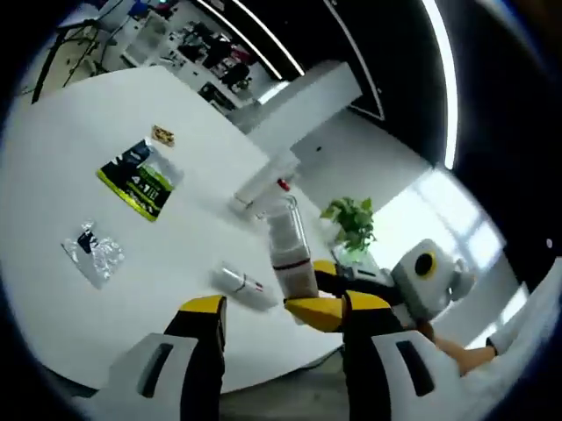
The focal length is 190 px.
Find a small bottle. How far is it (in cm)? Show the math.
Position in the image: (290, 252)
Edges: (271, 254), (306, 245)
Apparent size = √((306 − 271)² + (254 − 245)²) = 36 px
Physical size ≈ 2.4 cm
Distance from the camera = focal length × physical size / apparent size = 190 × 2.4 / 36 = 12.7 cm
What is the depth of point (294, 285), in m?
0.127
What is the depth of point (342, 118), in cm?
352.6
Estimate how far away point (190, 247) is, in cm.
24.5
